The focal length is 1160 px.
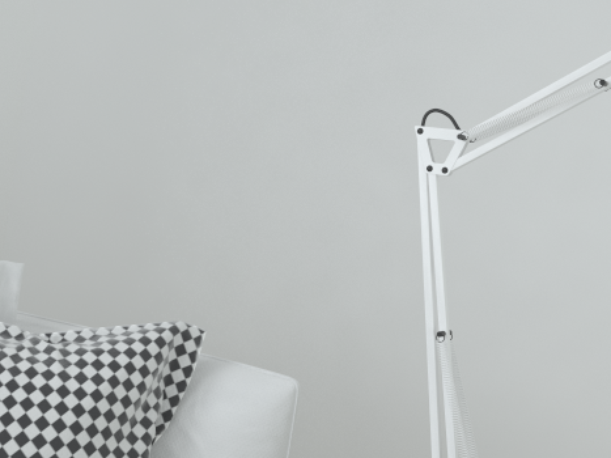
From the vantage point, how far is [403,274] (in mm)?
2157

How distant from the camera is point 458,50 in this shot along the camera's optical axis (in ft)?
6.95

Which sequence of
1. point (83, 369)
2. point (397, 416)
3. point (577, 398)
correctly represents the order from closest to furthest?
1. point (83, 369)
2. point (577, 398)
3. point (397, 416)

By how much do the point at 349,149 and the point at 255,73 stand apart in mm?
257

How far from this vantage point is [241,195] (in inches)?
90.7

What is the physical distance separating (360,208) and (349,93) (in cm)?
22

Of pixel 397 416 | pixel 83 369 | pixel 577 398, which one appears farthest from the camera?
pixel 397 416

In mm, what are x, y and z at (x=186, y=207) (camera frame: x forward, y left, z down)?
(2358, 243, -44)

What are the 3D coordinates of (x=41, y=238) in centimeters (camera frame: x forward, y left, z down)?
(251, 58, 2)

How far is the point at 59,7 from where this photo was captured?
98.7 inches

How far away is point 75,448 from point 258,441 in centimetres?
24

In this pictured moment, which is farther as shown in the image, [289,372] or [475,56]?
[289,372]

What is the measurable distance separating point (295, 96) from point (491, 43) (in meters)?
0.40

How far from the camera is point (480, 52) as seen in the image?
6.89 ft

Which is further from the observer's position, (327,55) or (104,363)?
(327,55)

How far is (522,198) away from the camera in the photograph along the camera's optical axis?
6.78 ft

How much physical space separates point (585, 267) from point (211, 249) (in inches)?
28.8

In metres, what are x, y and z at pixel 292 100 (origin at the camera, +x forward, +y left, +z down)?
(2.26, 0.03, -0.25)

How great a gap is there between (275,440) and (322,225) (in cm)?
77

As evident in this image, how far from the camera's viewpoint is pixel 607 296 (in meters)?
2.00

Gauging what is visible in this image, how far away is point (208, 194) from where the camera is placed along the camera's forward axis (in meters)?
2.34

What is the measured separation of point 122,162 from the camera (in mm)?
2426

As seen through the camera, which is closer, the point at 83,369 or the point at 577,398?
the point at 83,369
